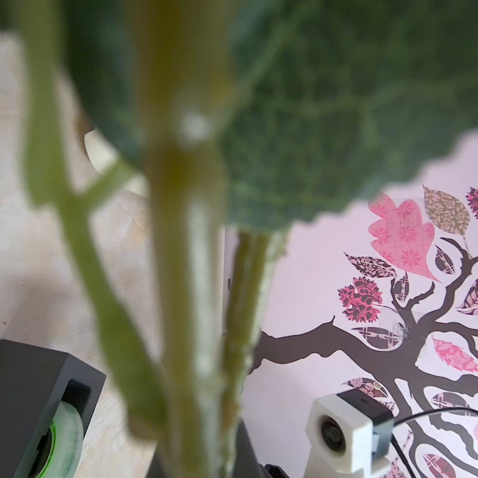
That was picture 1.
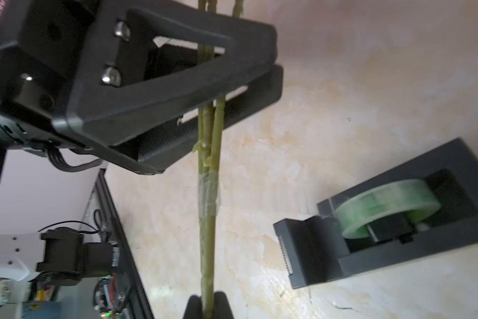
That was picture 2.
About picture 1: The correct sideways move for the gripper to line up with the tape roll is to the left.
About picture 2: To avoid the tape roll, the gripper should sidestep left.
